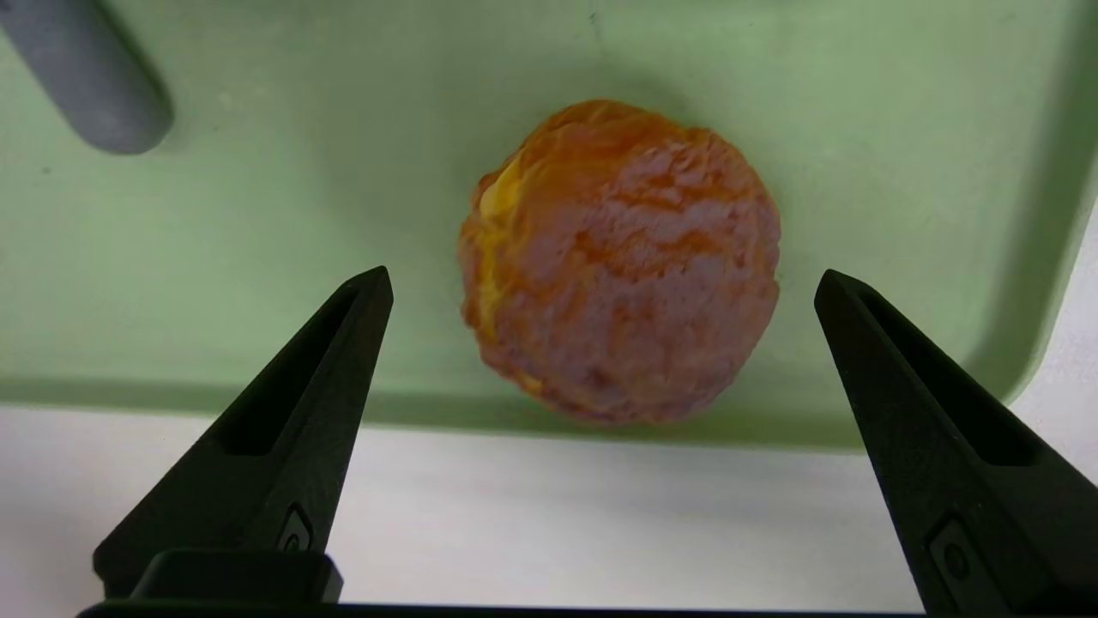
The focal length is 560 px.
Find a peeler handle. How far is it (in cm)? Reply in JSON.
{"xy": [85, 85], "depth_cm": 14.4}
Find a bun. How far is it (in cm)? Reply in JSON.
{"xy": [623, 258], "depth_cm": 10.7}
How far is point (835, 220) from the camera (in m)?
0.14
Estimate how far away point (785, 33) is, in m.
0.13
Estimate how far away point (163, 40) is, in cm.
15.7
